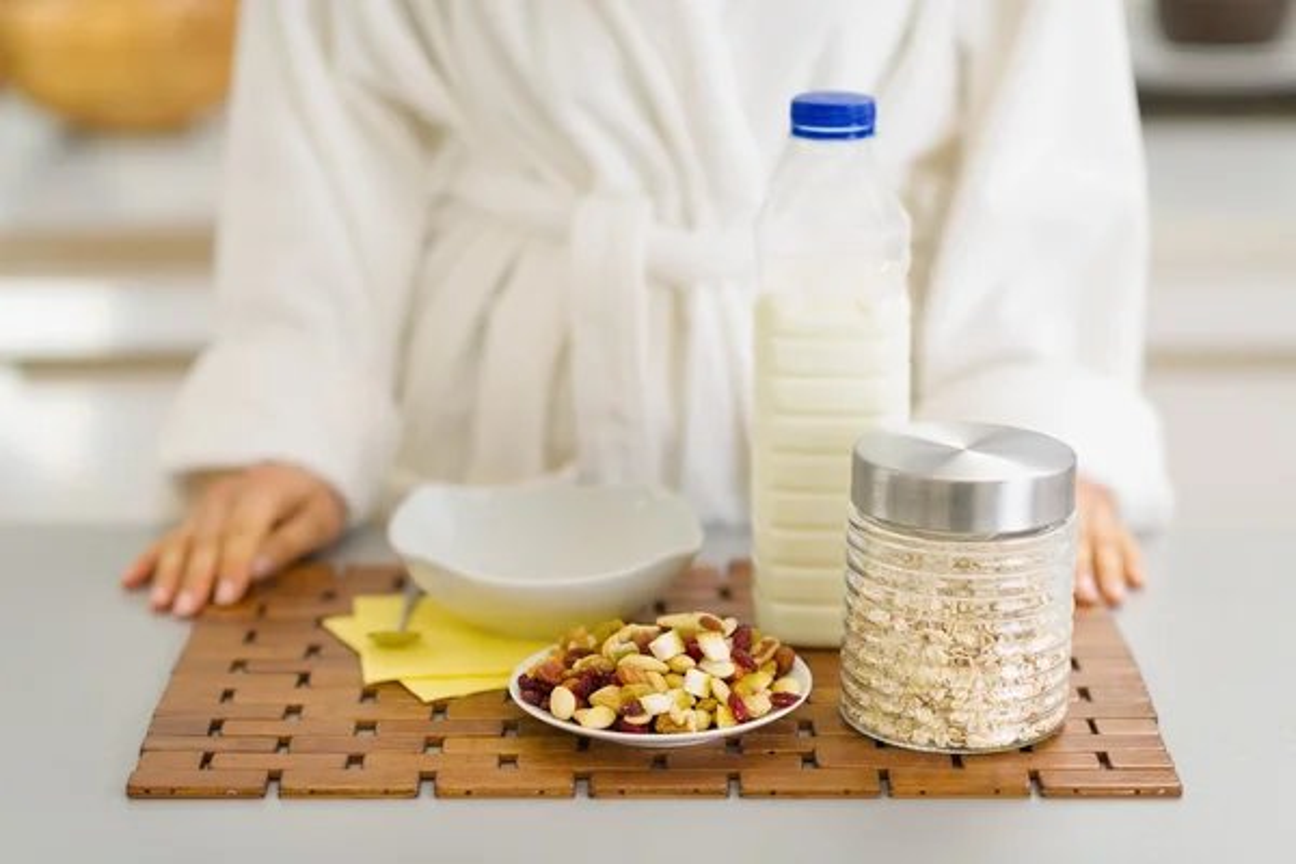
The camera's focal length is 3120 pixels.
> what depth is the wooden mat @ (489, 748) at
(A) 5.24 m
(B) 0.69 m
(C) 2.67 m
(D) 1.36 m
D
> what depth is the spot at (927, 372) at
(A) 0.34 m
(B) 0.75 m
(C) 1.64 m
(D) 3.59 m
C
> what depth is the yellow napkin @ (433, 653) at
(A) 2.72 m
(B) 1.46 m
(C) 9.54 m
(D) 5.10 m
B
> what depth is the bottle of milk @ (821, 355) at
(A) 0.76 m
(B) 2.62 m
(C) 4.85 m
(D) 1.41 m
D
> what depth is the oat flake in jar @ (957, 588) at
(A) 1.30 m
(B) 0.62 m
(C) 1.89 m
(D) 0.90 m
A
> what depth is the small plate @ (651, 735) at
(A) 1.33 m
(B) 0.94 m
A
